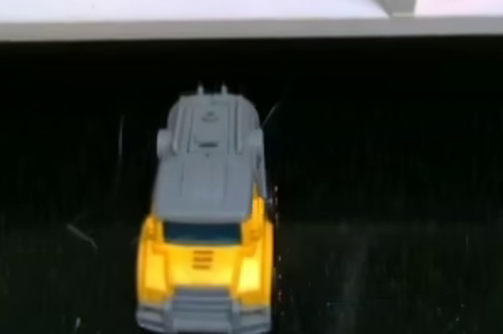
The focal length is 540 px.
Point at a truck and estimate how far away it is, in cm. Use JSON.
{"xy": [203, 269], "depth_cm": 21.6}
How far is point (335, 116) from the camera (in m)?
0.372
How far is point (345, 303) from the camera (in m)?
0.254
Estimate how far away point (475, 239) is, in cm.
28.2
